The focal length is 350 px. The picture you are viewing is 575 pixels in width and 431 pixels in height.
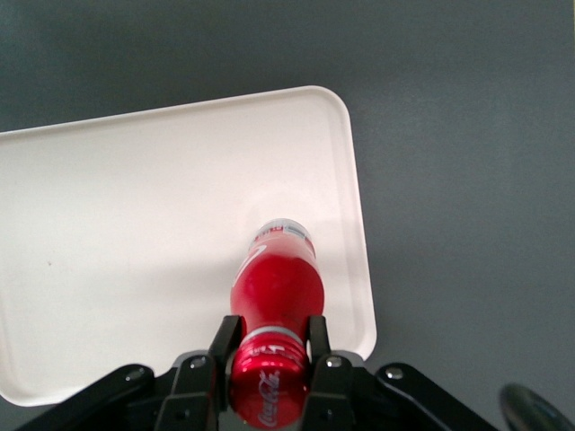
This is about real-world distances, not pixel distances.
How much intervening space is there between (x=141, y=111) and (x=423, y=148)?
26.6 centimetres

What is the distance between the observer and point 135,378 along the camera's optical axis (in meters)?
0.101

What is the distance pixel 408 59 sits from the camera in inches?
12.45

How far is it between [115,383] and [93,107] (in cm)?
30.6

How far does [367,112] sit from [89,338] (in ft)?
1.139

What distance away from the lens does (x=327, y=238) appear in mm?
327

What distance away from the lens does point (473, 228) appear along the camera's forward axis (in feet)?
1.067

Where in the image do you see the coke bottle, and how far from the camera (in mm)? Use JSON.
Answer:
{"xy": [278, 277], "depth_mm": 172}

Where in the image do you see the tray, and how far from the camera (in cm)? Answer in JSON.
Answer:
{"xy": [135, 224], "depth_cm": 33.0}

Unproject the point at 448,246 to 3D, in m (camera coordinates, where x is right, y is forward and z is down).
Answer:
(0.149, 0.327, 0.029)

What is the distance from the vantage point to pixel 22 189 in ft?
1.085

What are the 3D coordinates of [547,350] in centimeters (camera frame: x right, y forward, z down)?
(24.7, 33.1, 13.1)

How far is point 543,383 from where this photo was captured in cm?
33.4

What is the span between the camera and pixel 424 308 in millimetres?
331

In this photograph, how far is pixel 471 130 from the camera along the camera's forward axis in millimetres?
319

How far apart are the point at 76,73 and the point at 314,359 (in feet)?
1.139
